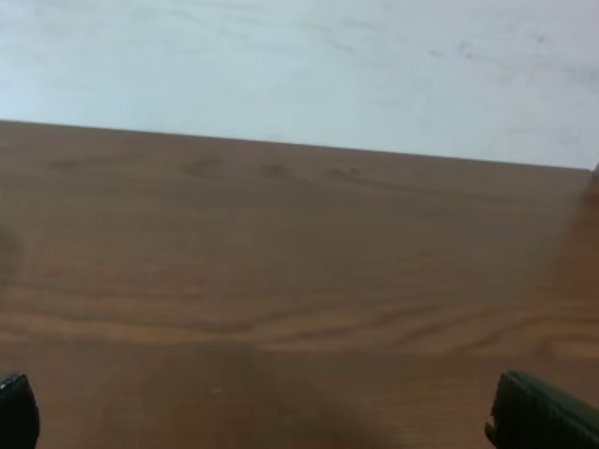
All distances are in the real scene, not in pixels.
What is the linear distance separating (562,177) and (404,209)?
28.0 cm

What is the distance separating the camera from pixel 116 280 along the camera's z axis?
359 millimetres

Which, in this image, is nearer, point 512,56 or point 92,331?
point 92,331

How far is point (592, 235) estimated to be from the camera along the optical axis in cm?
54.8

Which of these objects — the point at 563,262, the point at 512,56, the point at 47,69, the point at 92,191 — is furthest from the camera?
the point at 512,56

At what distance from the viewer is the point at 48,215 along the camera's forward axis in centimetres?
41.2

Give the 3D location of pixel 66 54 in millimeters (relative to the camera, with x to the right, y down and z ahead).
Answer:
(-259, -189, 522)

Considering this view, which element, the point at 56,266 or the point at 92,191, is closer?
the point at 56,266

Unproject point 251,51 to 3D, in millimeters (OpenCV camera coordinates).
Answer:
(-56, -196, 554)

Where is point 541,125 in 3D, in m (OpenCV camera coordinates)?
(0.313, -0.129, 0.665)

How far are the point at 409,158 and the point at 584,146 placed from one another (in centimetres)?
24.7

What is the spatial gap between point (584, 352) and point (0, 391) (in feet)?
1.340

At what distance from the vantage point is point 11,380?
0.084m

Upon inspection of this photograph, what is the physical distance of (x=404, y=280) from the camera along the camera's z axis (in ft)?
1.383

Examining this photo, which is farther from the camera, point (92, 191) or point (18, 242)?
point (92, 191)

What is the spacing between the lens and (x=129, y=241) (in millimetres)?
401

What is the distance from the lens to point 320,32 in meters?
0.557

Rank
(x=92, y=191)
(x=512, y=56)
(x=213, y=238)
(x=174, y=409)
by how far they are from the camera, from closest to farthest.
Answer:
(x=174, y=409) < (x=213, y=238) < (x=92, y=191) < (x=512, y=56)

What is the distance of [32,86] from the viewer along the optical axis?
53.5 cm

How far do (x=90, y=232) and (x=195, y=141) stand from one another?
0.218 meters

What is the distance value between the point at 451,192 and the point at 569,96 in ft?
0.720

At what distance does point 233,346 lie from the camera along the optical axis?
32.5cm

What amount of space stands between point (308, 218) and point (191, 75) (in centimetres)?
22.7
